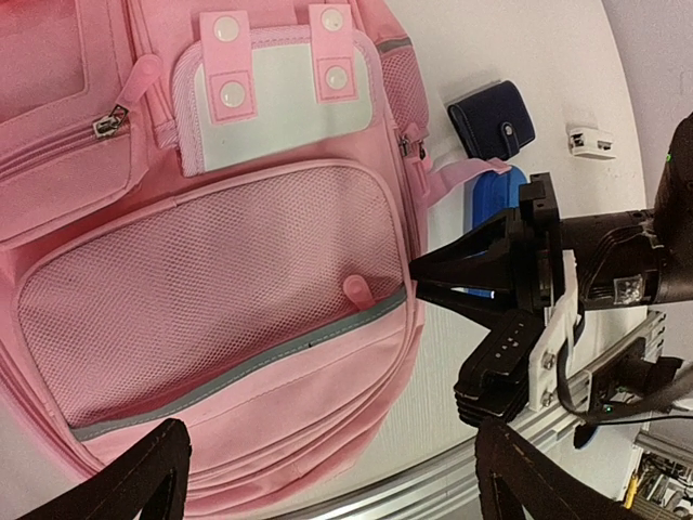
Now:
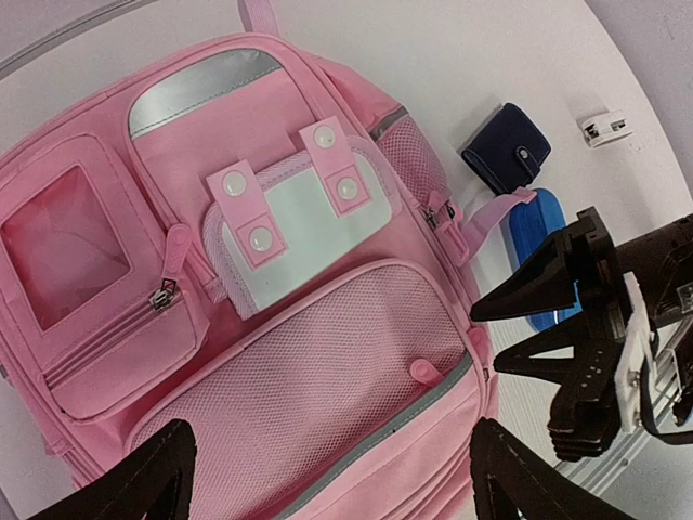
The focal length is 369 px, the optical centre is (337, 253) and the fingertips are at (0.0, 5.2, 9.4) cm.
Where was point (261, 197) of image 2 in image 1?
[248, 53]
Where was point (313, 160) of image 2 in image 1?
[312, 38]
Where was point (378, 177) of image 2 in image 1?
[369, 79]
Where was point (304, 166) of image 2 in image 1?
[301, 40]
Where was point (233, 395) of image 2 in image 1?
[149, 254]
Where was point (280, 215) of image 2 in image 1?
[261, 78]
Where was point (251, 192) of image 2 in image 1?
[240, 44]
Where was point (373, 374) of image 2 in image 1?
[303, 277]
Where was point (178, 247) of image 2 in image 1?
[143, 77]
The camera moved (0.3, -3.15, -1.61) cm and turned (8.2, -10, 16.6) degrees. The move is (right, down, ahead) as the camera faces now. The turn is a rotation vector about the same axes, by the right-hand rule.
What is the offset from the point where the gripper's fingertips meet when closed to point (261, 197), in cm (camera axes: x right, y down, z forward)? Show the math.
Same point in image 1: (248, 53)
Lens distortion: too large to triangulate
Depth ≈ 19.2 cm
Right of the camera = (x − centre x) × depth / focal length = (261 − 337) × 19.2 / 369 = -4.0 cm
Down from the camera = (y − centre y) × depth / focal length = (197 − 253) × 19.2 / 369 = -2.9 cm
Offset = (right, down, depth) − fingertips = (-4.0, -2.9, 19.2) − (0.0, 5.2, 9.4) = (-4.0, -8.1, 9.8) cm
Between the fingers? no
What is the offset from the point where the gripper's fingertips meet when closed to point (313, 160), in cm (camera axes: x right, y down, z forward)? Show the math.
Same point in image 1: (312, 38)
Lens distortion: too large to triangulate
Depth ≈ 20.3 cm
Right of the camera = (x − centre x) × depth / focal length = (313 − 337) × 20.3 / 369 = -1.3 cm
Down from the camera = (y − centre y) × depth / focal length = (160 − 253) × 20.3 / 369 = -5.1 cm
Offset = (right, down, depth) − fingertips = (-1.3, -5.1, 20.3) − (0.0, 5.2, 9.4) = (-1.3, -10.3, 10.9) cm
Between the fingers? no
